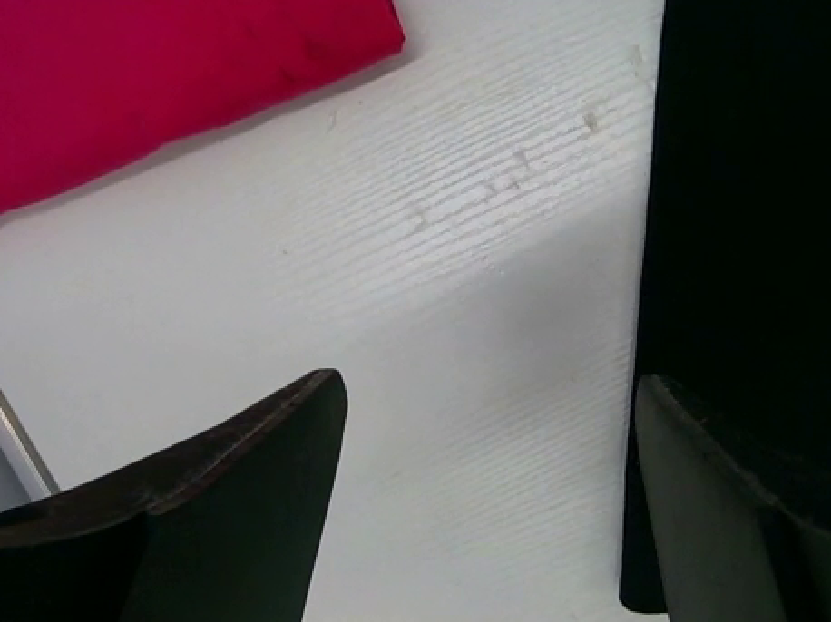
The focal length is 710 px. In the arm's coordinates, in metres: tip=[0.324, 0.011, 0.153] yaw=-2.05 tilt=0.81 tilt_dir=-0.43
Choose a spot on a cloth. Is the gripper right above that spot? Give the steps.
Cloth: pixel (136, 4)
Going straight down, the gripper lands at: (520, 324)
Error right in the image ≈ -0.134 m
Error up in the image ≈ 0.117 m
Image right, in the arm's axes = (cos(yaw), sin(yaw)) = (cos(-2.05), sin(-2.05)) = (-0.461, -0.887)
Image up, in the arm's axes = (-sin(yaw), cos(yaw)) = (0.887, -0.461)
Move = error right × image right + error up × image up = -0.134 × (-0.461, -0.887) + 0.117 × (0.887, -0.461) = (0.166, 0.065) m
New position = tip + move = (0.324, 0.011) + (0.166, 0.065) = (0.490, 0.076) m
Length of the move = √(0.166² + 0.065²) = 0.178 m
Lined up (within 0.02 m)? 0.178 ≥ 0.02, so no
